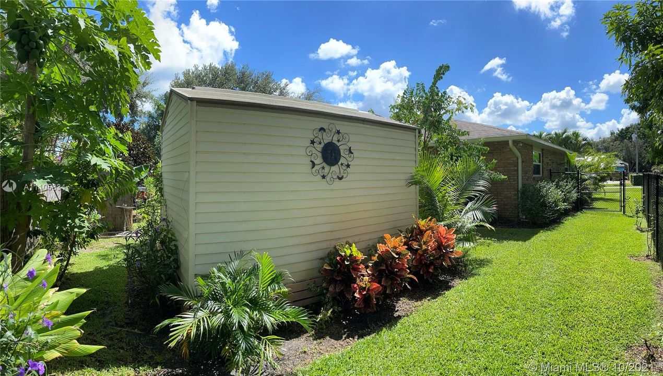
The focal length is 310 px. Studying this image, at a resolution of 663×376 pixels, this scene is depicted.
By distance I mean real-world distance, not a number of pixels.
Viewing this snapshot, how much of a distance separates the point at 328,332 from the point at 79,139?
3.89 metres

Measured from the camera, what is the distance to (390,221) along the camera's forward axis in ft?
19.4

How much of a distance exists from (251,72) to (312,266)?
899 inches

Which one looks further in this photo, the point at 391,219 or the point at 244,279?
the point at 391,219

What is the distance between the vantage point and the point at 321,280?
4617mm

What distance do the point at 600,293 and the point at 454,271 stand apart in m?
2.16

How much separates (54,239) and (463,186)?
749cm

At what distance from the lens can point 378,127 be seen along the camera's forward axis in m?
5.59

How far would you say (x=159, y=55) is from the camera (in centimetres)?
347

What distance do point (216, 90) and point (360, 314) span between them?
4248 mm

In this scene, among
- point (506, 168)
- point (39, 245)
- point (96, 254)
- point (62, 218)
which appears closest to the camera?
point (62, 218)

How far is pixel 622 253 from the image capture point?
6.50m

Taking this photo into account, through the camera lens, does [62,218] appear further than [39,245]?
No

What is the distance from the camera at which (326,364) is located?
3.05 meters

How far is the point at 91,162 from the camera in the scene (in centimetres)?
346

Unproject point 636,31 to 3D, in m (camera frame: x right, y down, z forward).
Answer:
(3.99, -2.05, 4.01)

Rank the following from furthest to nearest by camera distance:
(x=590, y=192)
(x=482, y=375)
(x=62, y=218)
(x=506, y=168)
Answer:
(x=590, y=192) → (x=506, y=168) → (x=62, y=218) → (x=482, y=375)

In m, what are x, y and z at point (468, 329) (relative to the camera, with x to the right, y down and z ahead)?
(1.62, 1.68, 3.62)

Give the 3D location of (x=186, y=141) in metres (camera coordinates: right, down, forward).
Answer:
(-1.90, -0.61, 4.01)

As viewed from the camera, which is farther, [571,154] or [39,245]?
[571,154]

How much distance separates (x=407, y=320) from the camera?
4.02 m

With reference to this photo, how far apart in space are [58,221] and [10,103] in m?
1.57

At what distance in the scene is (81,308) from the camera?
420 cm
